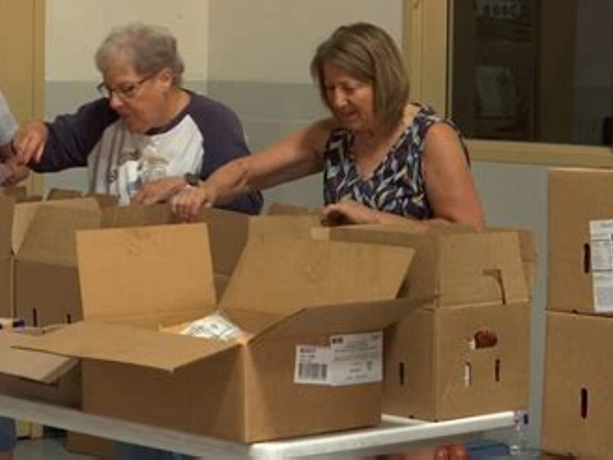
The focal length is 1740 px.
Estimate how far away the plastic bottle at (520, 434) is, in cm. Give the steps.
Edges: (523, 410), (515, 453)
True span ≈ 15.2 cm
Span in pixels = √((523 - 515)² + (453 - 410)²) = 44 px
Distance = focal length × true span / span in pixels = 1740 × 15.2 / 44 = 601.1 cm
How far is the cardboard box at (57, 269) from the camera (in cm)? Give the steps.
Edges: (67, 199), (40, 326)
True span ≈ 29.2 cm
Span in pixels = √((67 - 40)² + (326 - 199)²) = 130 px
Distance = focal length × true span / span in pixels = 1740 × 29.2 / 130 = 390.8 cm
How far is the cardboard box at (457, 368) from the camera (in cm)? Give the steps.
Edges: (384, 361), (529, 361)
True span ≈ 26.8 cm
Span in pixels = 529 - 384 = 145 px
Distance = focal length × true span / span in pixels = 1740 × 26.8 / 145 = 321.6 cm
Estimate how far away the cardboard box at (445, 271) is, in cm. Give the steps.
Edges: (329, 235), (533, 238)
True span ≈ 38.1 cm
Span in pixels = √((533 - 329)² + (238 - 235)²) = 204 px
Distance = focal length × true span / span in pixels = 1740 × 38.1 / 204 = 325.0 cm
